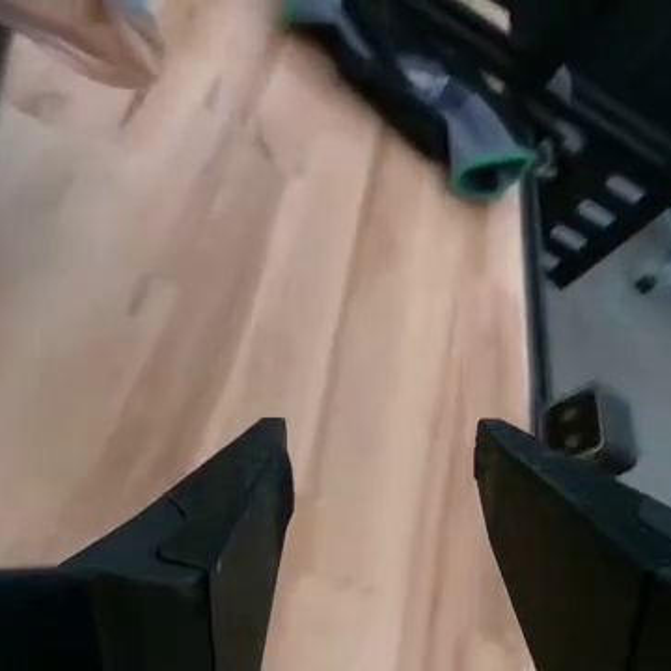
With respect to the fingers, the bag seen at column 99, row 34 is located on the left.
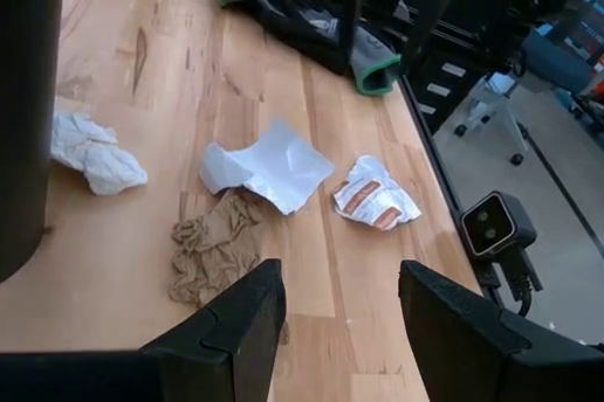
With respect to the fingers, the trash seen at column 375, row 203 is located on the right.
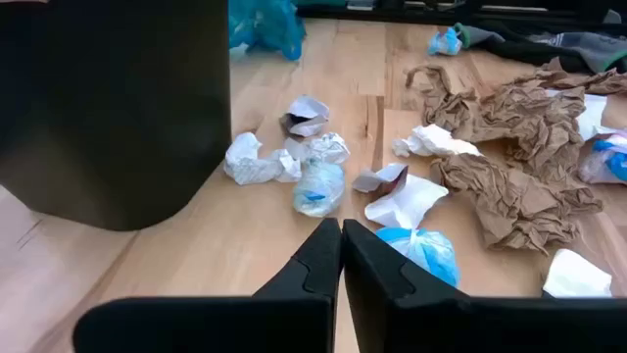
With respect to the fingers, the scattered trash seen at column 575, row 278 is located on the right.
